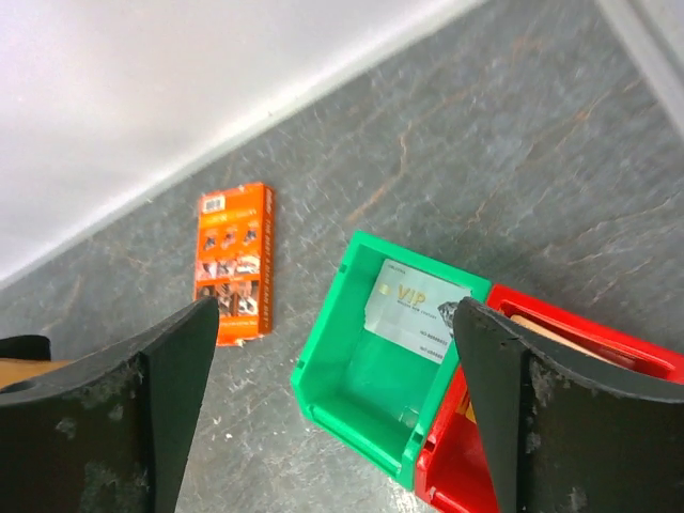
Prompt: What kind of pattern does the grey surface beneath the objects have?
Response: Marble-like veining

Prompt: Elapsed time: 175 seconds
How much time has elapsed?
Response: 175 seconds

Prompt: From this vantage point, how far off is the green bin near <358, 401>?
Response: ~402 millimetres

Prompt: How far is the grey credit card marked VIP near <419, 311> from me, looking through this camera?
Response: ~370 millimetres

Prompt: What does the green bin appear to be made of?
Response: The green bin appears to be made of plastic.

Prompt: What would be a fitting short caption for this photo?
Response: Gripper above colorful bins and a box

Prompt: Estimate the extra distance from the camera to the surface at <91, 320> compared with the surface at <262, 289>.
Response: ~163 millimetres

